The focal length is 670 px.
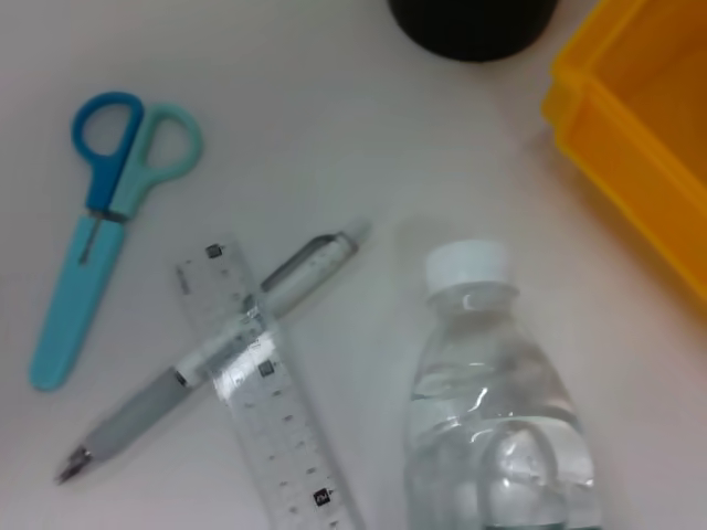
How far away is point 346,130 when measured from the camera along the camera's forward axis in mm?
288

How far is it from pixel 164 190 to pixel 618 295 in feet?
0.619

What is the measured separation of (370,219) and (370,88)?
0.205 ft

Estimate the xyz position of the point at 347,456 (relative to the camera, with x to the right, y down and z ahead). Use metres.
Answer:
(-0.005, 0.069, 0.244)

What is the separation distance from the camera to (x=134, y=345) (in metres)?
0.255

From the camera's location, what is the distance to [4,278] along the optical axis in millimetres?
262

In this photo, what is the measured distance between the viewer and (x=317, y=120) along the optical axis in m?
0.290

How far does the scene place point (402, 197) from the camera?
27.9 centimetres

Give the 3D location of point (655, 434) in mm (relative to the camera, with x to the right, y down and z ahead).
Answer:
(110, 63, 251)

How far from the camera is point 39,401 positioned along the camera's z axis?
248mm

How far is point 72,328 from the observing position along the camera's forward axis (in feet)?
0.832

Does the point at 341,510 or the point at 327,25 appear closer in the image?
the point at 341,510

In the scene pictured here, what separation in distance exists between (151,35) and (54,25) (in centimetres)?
4.4

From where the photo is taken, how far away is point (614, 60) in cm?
25.2

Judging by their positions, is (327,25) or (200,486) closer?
(200,486)

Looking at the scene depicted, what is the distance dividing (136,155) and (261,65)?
0.068 meters

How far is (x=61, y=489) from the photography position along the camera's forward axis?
238 millimetres

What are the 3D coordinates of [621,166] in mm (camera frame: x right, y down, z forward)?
(93, -36, 240)

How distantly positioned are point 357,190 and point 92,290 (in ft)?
0.366

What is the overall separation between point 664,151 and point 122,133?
210 millimetres
